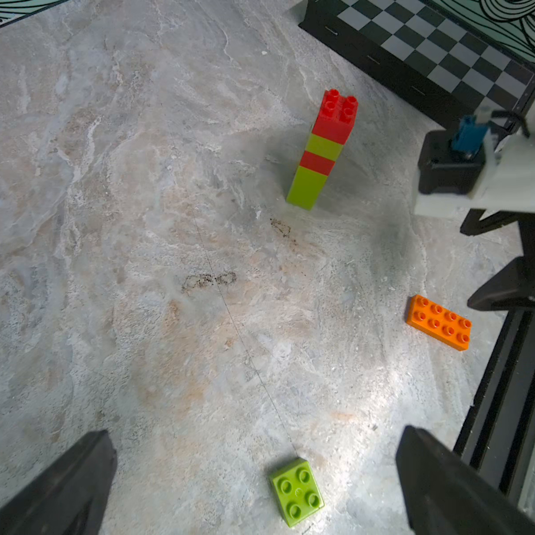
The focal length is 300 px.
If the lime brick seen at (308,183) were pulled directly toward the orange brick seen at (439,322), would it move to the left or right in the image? right
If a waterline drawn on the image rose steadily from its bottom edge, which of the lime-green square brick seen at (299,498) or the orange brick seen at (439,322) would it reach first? the lime-green square brick
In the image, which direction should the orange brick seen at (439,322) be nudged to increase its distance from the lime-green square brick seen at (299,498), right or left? right
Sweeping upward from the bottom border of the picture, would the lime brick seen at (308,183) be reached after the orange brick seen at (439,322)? yes
